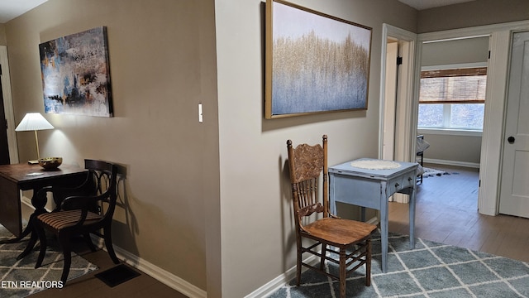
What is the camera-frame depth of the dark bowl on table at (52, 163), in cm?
321.9
